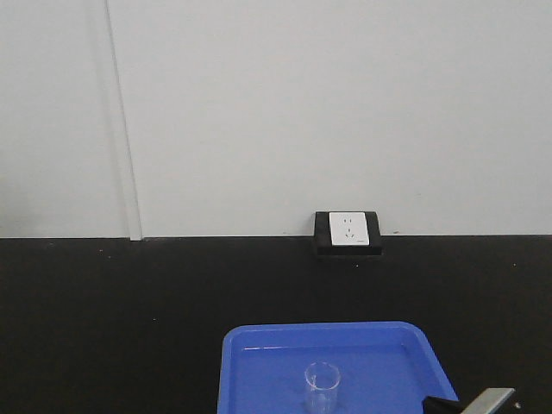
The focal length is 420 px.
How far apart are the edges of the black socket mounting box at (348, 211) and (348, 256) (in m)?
0.110
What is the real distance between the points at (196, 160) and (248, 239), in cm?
23.1
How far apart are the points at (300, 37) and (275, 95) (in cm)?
12.5
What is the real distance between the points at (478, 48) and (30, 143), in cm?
98.4
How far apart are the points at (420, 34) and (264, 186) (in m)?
0.463
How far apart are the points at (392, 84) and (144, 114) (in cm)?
53.8
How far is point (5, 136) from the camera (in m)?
0.936
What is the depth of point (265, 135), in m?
0.946
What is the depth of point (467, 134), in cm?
95.8
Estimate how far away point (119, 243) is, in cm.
104.1
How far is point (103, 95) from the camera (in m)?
0.909
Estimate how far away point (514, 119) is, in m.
0.937
